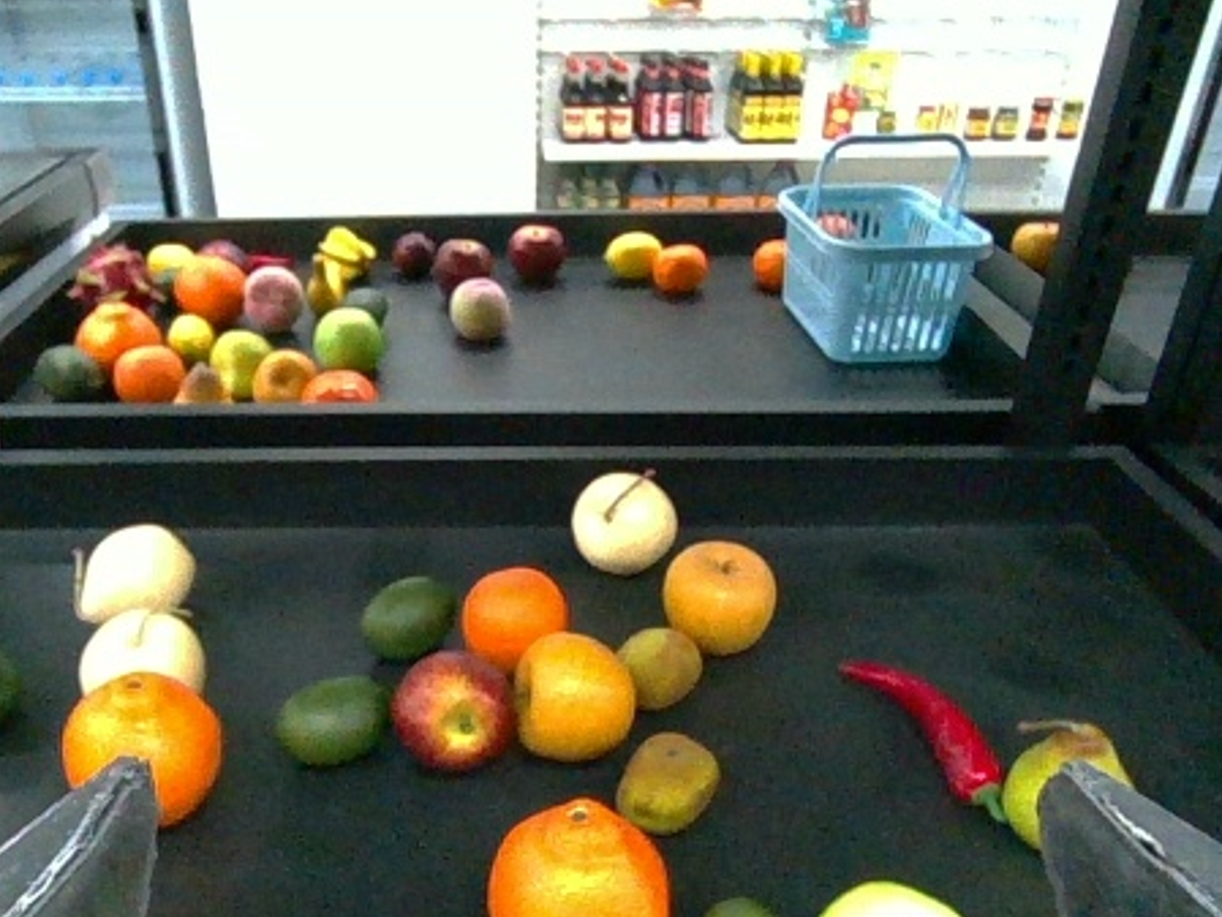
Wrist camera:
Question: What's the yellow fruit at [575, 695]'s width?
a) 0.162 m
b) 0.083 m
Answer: b

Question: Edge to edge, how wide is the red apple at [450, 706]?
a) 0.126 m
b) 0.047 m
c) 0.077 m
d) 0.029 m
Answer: c

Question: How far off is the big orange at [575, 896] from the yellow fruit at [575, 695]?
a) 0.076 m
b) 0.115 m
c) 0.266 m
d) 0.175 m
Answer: d

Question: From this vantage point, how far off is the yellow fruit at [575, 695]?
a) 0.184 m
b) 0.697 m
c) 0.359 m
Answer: b

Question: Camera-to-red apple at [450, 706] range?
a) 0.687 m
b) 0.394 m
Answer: a

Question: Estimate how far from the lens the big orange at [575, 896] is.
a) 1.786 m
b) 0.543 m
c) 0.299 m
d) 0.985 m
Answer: b

